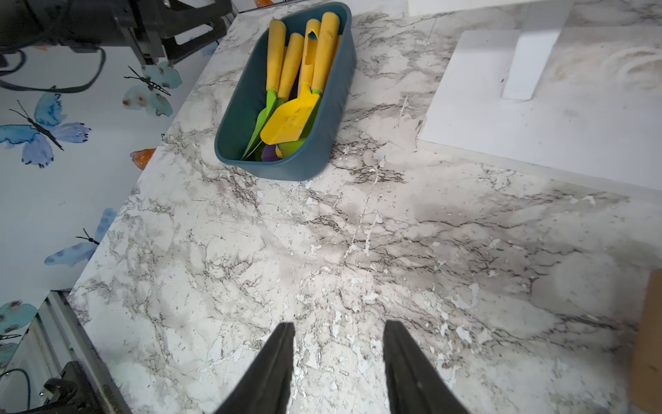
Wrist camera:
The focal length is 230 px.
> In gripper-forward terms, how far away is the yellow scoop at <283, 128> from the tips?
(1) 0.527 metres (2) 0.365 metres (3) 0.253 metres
(3) 0.253 metres
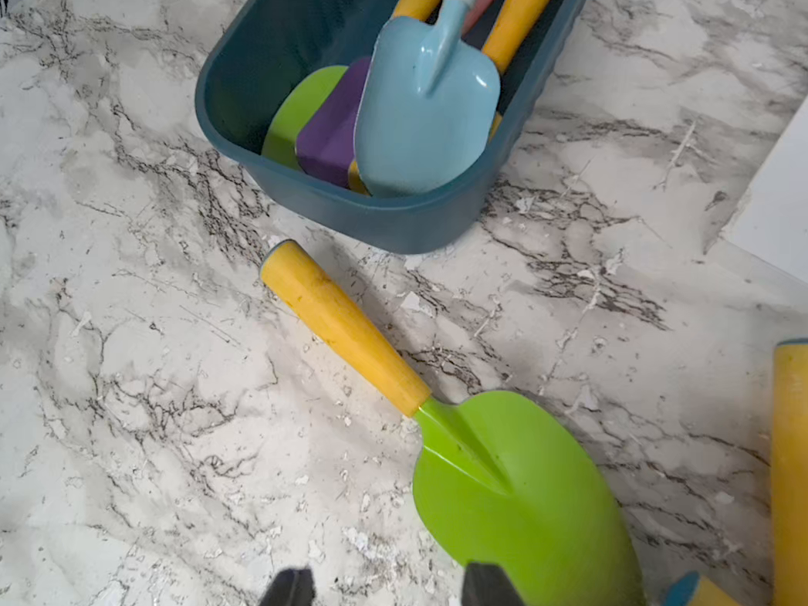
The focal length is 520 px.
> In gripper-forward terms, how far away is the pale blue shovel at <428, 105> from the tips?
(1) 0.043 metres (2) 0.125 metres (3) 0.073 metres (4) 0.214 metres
(4) 0.214 metres
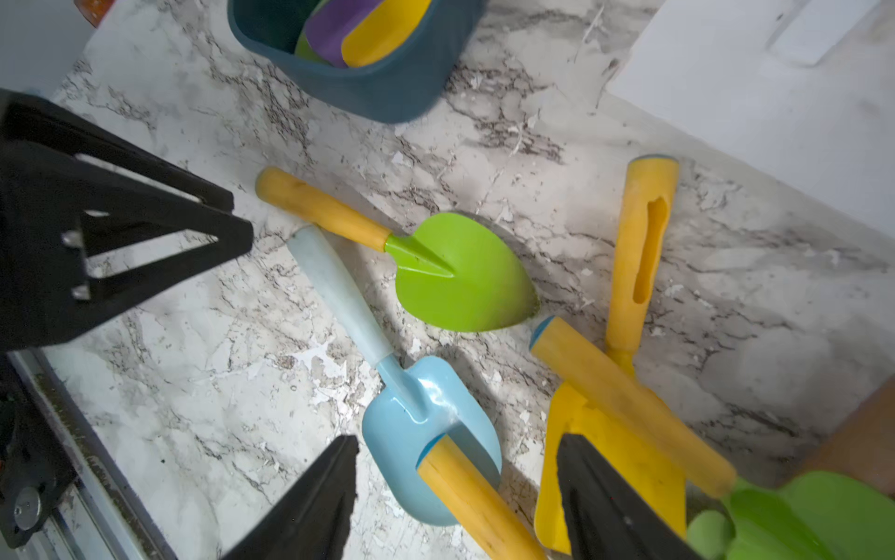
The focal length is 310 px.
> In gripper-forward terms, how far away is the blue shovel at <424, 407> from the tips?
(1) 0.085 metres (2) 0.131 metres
(1) 0.085 metres
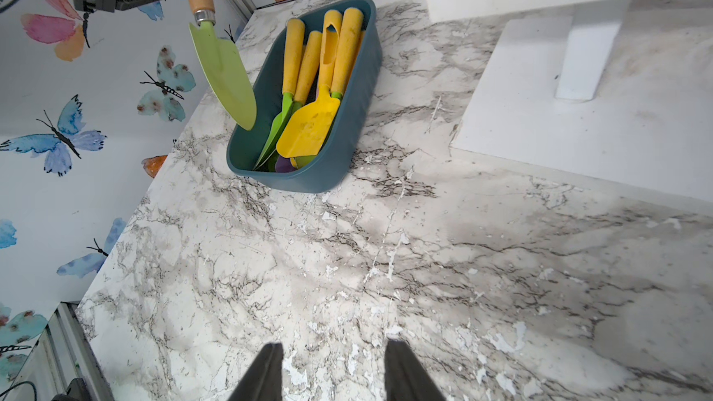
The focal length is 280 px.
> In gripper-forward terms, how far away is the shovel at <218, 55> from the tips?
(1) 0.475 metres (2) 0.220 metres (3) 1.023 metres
(2) 0.220 metres
